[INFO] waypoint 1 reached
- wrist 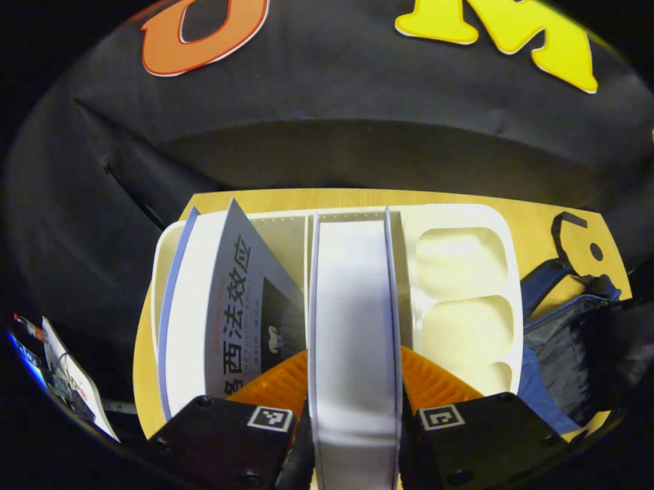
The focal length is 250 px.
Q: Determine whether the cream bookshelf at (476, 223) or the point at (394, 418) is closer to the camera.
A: the point at (394, 418)
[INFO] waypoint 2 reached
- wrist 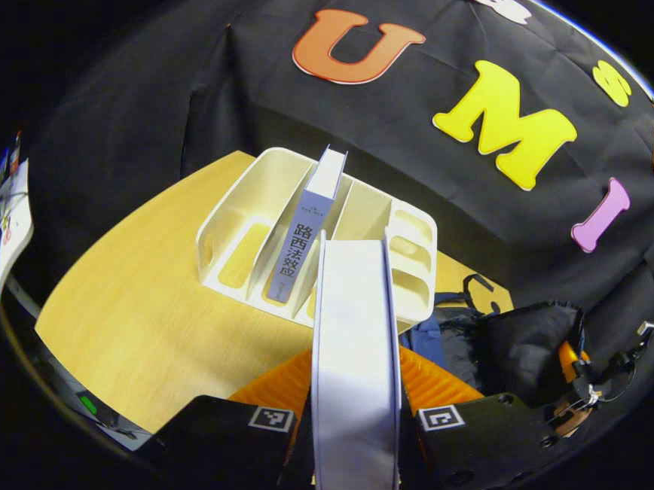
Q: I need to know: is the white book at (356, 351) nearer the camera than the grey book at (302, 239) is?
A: yes
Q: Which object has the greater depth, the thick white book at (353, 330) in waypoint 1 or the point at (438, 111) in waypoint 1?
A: the point at (438, 111) in waypoint 1
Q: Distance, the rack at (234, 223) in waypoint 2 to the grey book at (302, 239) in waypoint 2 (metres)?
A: 0.199 metres
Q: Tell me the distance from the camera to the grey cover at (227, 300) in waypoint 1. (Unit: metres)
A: 0.116 metres
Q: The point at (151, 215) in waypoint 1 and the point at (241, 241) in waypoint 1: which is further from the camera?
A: the point at (151, 215) in waypoint 1
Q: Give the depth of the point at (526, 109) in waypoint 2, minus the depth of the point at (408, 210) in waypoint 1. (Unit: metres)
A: 0.148 metres
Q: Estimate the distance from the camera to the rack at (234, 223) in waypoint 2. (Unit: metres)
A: 0.411 metres
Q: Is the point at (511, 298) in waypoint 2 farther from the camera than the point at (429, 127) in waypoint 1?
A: yes
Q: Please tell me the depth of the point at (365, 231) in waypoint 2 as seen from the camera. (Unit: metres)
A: 0.479 metres
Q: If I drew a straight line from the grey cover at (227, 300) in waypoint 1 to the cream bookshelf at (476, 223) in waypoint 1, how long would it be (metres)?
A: 0.194 metres
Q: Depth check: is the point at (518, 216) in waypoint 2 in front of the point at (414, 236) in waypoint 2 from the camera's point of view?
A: no
